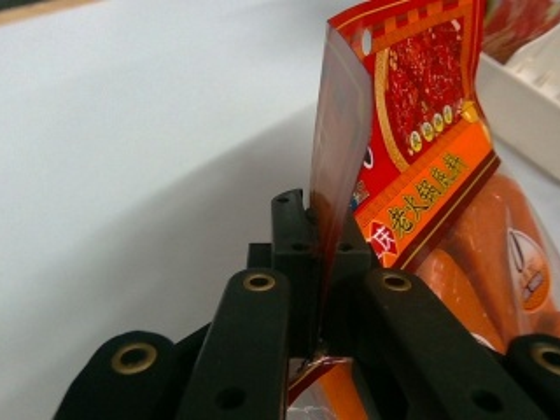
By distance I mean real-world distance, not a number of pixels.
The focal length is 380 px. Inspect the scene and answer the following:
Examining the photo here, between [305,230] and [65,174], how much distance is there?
170mm

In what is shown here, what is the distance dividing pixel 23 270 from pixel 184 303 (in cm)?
7.6

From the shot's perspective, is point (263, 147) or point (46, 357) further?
point (263, 147)

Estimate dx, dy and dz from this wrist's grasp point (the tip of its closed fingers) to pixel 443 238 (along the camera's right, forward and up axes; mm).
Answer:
(52, 24, -3)

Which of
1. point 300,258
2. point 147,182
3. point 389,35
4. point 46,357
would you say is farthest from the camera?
point 147,182

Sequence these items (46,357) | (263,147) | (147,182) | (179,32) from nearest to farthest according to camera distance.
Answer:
(46,357)
(147,182)
(263,147)
(179,32)

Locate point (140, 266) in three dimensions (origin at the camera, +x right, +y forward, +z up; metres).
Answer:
(-0.069, 0.187, -0.028)

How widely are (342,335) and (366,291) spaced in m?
0.018

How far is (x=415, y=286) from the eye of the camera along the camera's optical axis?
74 mm

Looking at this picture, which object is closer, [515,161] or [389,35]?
[389,35]

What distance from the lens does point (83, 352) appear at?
0.522 feet

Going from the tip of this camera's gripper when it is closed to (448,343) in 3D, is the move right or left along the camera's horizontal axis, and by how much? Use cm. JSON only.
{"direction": "right", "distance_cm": 1.9}

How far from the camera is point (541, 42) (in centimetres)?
32.0

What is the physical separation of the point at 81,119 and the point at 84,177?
1.80 inches

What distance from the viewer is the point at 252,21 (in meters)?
0.334

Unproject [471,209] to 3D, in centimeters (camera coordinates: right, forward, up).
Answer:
(7.9, 15.8, 0.0)

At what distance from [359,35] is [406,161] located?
53mm

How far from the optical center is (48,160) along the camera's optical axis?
0.208 metres

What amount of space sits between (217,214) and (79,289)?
79mm

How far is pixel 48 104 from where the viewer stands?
230 millimetres

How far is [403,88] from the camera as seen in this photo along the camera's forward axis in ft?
0.466

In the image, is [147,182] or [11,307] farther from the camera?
[147,182]

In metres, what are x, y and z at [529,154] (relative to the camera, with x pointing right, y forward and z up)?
(0.195, 0.301, 0.043)

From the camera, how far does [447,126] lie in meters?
0.170

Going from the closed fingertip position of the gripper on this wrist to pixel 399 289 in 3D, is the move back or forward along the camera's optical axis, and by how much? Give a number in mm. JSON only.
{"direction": "back", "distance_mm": 41}

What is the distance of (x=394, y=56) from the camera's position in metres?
0.134

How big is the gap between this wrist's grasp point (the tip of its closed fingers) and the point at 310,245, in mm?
27
